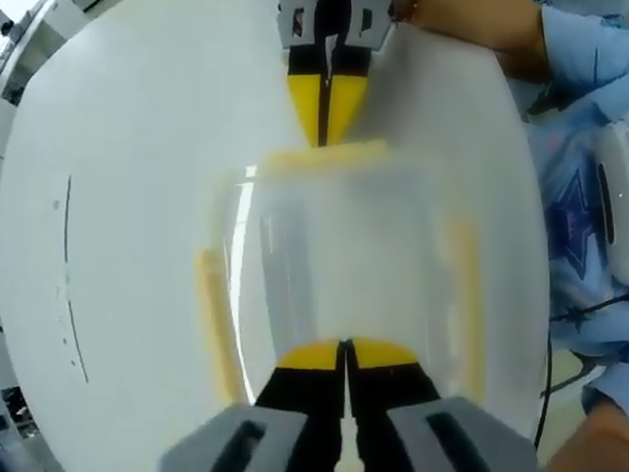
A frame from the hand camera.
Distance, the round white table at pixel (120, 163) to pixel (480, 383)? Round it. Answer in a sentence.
The round white table at pixel (120, 163) and pixel (480, 383) are 44 cm apart.

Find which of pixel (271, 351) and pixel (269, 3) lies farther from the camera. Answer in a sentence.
Of pixel (271, 351) and pixel (269, 3), the more distant from the viewpoint is pixel (269, 3).

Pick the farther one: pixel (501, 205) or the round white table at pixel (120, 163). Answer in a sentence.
Of pixel (501, 205) and the round white table at pixel (120, 163), the camera is farther from the round white table at pixel (120, 163).

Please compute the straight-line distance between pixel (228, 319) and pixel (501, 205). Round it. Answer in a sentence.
Going straight from pixel (228, 319) to pixel (501, 205) covers 26 cm.

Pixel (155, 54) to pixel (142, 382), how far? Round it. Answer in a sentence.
The estimated distance from pixel (142, 382) to pixel (155, 54) is 41 cm.

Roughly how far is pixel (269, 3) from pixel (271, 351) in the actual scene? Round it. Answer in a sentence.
Pixel (271, 351) lies at a distance from pixel (269, 3) of about 39 cm.

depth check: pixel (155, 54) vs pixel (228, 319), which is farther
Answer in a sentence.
Ranking pixel (155, 54) and pixel (228, 319) by depth, the farther comes out as pixel (155, 54).

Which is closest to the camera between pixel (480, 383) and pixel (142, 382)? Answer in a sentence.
Of pixel (480, 383) and pixel (142, 382), the camera is closer to pixel (480, 383).

